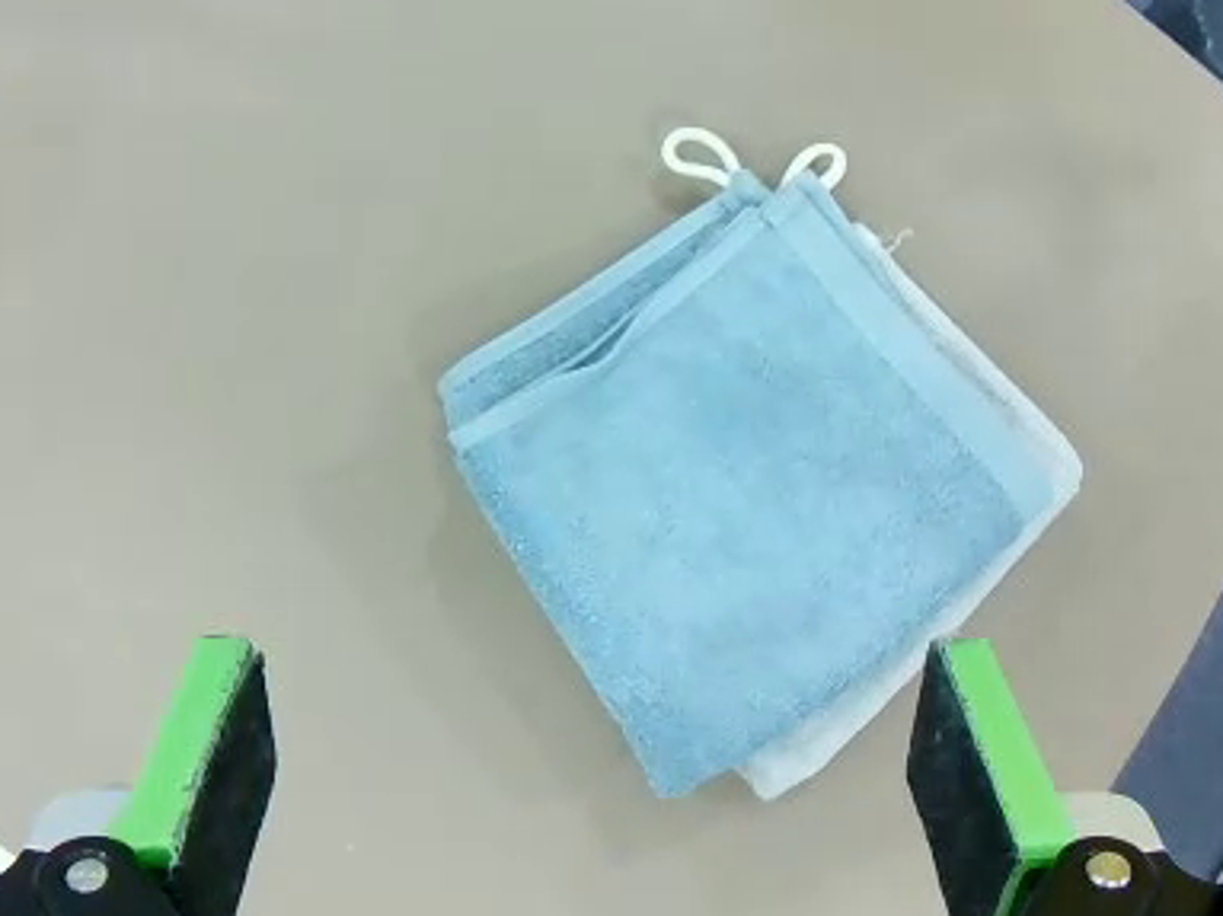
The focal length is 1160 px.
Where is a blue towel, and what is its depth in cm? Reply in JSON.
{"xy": [732, 464], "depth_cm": 41.7}
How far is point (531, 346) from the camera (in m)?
0.426
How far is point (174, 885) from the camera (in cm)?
9.5
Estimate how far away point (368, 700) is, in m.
0.435
